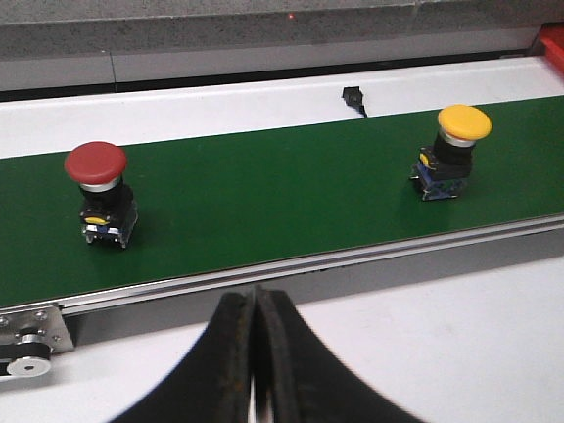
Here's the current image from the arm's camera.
**Question:** Determine the physical width of the red button at pixel (97, 162). I need it in meters. Number only.
**Answer:** 0.038

**Question:** From this vantage point, how far off is the yellow button at pixel (467, 122)? I need it in meters. Number only.
**Answer:** 0.355

**Question:** How far from the red button at pixel (97, 162) is the yellow button at pixel (467, 122)? I need it in meters. Number only.
**Answer:** 0.264

